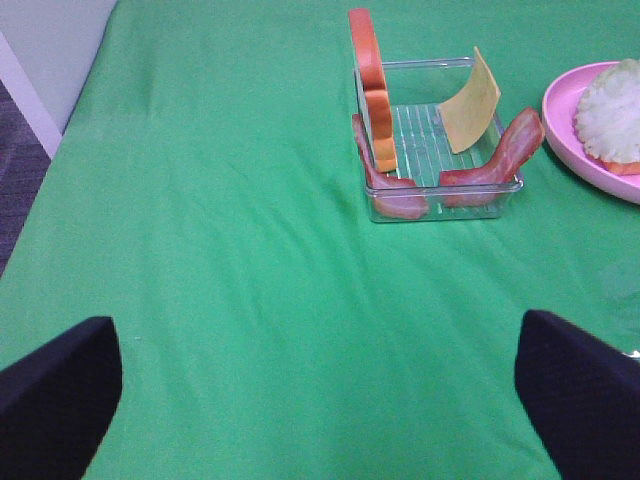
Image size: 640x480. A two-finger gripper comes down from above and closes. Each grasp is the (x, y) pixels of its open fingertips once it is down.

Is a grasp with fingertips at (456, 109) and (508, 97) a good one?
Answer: Yes

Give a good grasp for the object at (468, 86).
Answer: [[447, 87], [498, 79]]

